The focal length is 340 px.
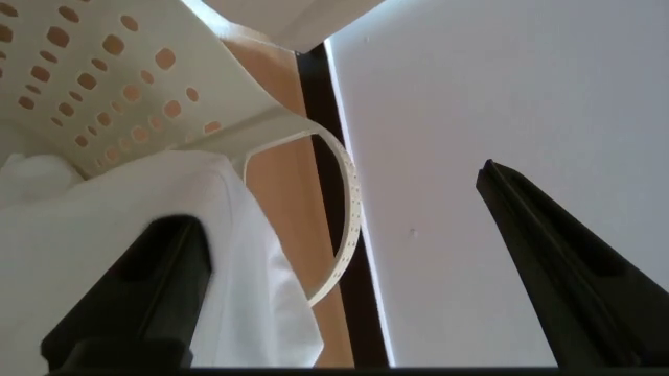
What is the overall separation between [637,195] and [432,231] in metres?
0.294

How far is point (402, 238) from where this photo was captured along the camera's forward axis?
67.1 centimetres

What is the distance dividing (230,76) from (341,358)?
0.654m

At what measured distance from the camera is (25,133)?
0.380 meters

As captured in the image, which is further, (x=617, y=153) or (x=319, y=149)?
(x=319, y=149)

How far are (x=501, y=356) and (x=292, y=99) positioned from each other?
0.664 metres

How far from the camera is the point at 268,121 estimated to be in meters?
0.266

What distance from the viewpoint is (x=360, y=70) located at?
72.7cm

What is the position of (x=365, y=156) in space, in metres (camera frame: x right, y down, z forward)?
(0.067, -0.069, 0.727)

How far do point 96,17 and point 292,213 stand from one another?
501mm

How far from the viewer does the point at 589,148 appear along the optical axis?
0.474 meters

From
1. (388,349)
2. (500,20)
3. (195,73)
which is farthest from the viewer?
(388,349)

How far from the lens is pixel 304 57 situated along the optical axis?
0.824 metres

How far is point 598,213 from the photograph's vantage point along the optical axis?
46.9 centimetres

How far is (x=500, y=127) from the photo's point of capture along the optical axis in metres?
0.550

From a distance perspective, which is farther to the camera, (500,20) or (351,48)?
(351,48)

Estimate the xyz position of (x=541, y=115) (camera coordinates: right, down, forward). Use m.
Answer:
(0.313, -0.111, 0.511)

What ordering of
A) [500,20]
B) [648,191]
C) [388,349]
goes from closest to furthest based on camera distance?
[648,191] < [500,20] < [388,349]

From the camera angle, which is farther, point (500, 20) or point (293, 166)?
point (293, 166)

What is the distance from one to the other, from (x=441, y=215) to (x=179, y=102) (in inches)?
18.68

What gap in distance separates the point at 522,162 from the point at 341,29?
18.66 inches

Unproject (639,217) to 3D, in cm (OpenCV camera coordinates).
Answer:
(39.9, 3.8, 44.2)

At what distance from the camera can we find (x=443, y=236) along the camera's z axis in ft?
2.024
